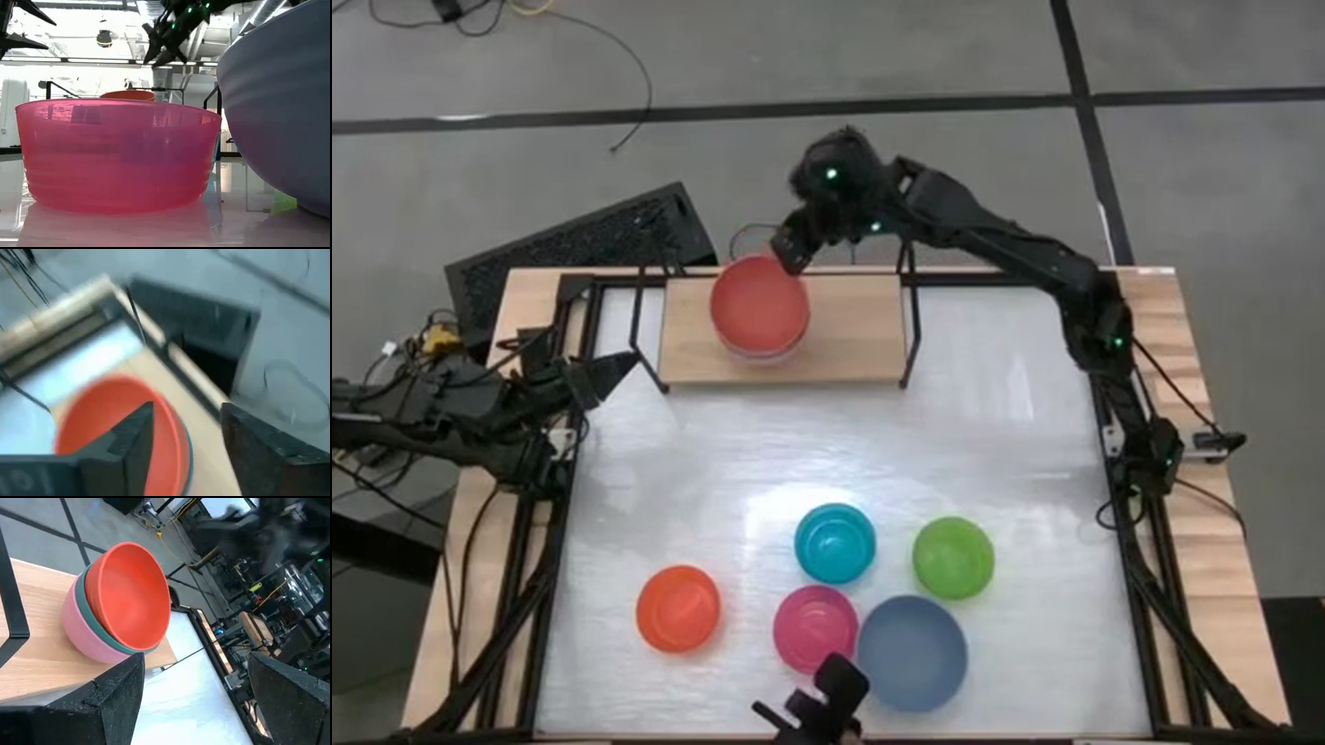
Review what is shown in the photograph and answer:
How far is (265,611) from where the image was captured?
347.5cm

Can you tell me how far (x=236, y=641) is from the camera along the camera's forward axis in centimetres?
276.7

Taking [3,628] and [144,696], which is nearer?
[3,628]

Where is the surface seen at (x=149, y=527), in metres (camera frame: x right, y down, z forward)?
(-0.250, -1.489, 3.530)

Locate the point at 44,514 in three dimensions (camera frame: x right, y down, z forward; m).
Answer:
(-0.898, -0.802, 1.713)

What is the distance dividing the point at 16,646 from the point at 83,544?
1.978 metres

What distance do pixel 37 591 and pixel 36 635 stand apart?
7.2 cm

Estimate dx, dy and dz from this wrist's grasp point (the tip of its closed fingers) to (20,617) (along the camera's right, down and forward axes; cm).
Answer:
(-9.4, -2.2, 1.5)

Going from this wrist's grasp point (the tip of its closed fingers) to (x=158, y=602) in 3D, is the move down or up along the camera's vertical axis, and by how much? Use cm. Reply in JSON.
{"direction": "up", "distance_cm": 4.9}

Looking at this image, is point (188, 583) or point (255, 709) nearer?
point (255, 709)

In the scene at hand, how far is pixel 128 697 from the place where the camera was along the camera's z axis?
0.079 metres

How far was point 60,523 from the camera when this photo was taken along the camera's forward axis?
5.948 ft

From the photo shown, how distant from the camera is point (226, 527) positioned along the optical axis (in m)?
0.295

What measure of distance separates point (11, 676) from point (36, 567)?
17.9 cm

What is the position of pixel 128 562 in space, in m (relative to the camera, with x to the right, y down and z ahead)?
(-0.050, -0.080, 0.308)

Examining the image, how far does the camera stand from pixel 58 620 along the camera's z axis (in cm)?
32.5

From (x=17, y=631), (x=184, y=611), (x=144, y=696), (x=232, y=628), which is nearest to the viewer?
(x=17, y=631)

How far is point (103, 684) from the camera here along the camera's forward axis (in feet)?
0.235

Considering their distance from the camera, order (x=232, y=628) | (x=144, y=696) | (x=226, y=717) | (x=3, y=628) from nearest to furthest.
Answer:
(x=3, y=628) → (x=144, y=696) → (x=226, y=717) → (x=232, y=628)

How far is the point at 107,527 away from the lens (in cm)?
241.7

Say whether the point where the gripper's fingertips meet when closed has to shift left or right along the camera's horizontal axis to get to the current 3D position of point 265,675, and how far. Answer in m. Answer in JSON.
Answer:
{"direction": "right", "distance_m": 0.024}

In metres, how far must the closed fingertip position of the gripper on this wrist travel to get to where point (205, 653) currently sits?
0.712

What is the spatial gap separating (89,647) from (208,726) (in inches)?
17.42

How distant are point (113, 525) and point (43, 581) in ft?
8.146

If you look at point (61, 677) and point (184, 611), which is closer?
point (61, 677)

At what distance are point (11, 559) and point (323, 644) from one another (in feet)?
2.119

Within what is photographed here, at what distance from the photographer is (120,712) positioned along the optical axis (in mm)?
72
